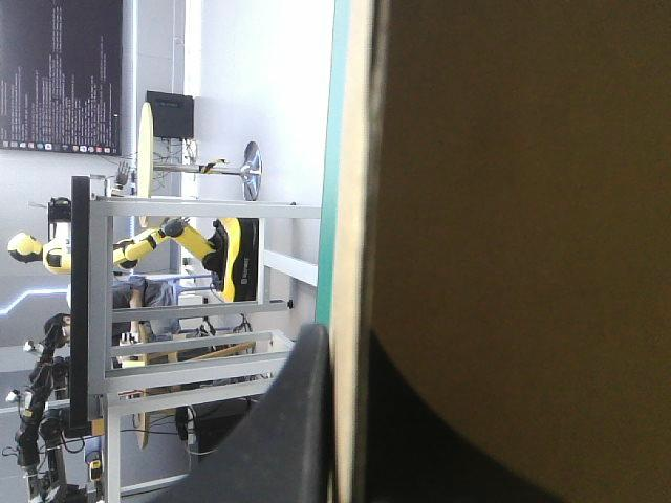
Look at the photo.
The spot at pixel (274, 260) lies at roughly 2.44 m from the camera.
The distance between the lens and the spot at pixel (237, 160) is 3.26 m.
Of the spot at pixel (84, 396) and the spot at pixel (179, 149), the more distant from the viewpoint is the spot at pixel (179, 149).
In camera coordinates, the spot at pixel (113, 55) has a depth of 4.19 m.
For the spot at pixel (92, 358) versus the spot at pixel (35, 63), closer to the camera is the spot at pixel (92, 358).
